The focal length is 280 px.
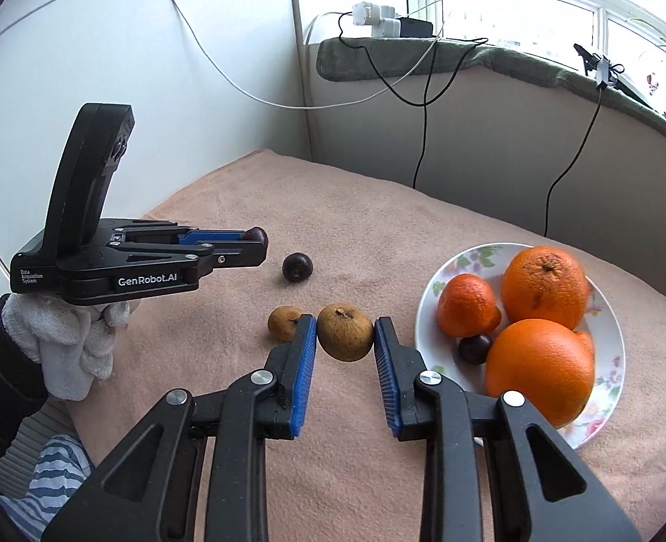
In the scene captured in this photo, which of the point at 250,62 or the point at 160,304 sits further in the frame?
the point at 250,62

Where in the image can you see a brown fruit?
(345, 337)

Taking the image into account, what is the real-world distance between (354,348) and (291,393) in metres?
0.042

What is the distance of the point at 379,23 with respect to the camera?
346 mm

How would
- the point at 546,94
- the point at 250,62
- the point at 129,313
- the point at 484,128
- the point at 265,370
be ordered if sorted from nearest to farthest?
1. the point at 265,370
2. the point at 129,313
3. the point at 546,94
4. the point at 484,128
5. the point at 250,62

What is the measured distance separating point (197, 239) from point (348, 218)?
0.167 metres

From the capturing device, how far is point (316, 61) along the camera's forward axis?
0.430 m

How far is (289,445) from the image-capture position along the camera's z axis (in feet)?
0.499

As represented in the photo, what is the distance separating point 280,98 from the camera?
0.464 meters

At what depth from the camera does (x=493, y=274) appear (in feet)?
0.683

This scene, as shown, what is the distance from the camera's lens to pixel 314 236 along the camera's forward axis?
292 millimetres

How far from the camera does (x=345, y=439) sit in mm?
152

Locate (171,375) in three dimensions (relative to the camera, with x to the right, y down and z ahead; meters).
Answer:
(-0.130, 0.086, 0.189)

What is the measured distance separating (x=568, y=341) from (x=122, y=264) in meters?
0.232

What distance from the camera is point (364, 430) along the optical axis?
15.6 cm

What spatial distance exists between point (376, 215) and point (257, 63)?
0.363 m

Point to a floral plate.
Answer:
[612, 353]

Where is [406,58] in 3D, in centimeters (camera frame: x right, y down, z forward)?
(11.2, -32.8, 33.3)

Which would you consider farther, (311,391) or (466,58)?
(466,58)
